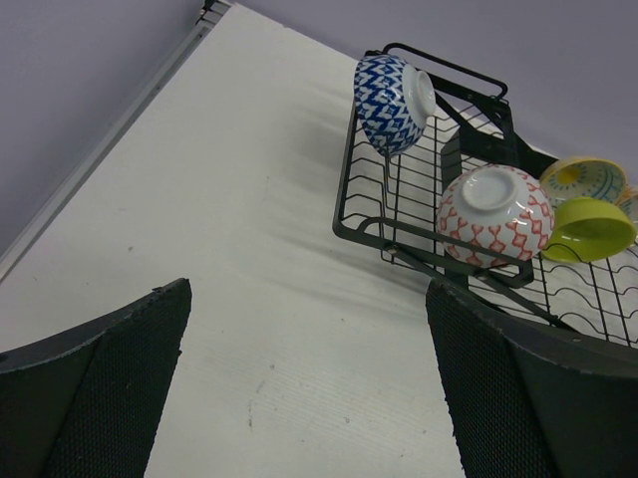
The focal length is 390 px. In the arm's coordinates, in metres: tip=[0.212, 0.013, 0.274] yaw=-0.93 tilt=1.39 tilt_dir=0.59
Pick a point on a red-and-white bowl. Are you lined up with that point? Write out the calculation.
Red-and-white bowl: at (494, 214)
Where the gripper would land if it went straight down: (235, 406)
Gap right in the image ~ 0.205 m
Gap up in the image ~ 0.153 m
Image right, in the arm's axes = (cos(yaw), sin(yaw)) = (cos(-0.93), sin(-0.93)) = (0.598, -0.802)
Image up, in the arm's axes = (-sin(yaw), cos(yaw)) = (0.802, 0.598)
Move = gap right * image right + gap up * image up = 0.205 * (0.598, -0.802) + 0.153 * (0.802, 0.598) = (0.245, -0.073) m
Target = tip + move = (0.212, 0.013) + (0.245, -0.073) = (0.457, -0.060) m
Distance to move = sqrt(0.245**2 + (-0.073)**2) = 0.256 m
Lined up (within 0.02 m)? 0.256 >= 0.02, so no
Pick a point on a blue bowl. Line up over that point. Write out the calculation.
Blue bowl: at (393, 89)
Where the gripper would land if it went straight down: (235, 406)
Gap right in the image ~ 0.108 m
Gap up in the image ~ 0.279 m
Image right, in the arm's axes = (cos(yaw), sin(yaw)) = (cos(-0.93), sin(-0.93)) = (0.598, -0.802)
Image up, in the arm's axes = (-sin(yaw), cos(yaw)) = (0.802, 0.598)
Move = gap right * image right + gap up * image up = 0.108 * (0.598, -0.802) + 0.279 * (0.802, 0.598) = (0.288, 0.080) m
Target = tip + move = (0.212, 0.013) + (0.288, 0.080) = (0.500, 0.093) m
Distance to move = sqrt(0.288**2 + 0.080**2) = 0.299 m
Lined up before the move (within 0.02 m)? 0.299 >= 0.02, so no
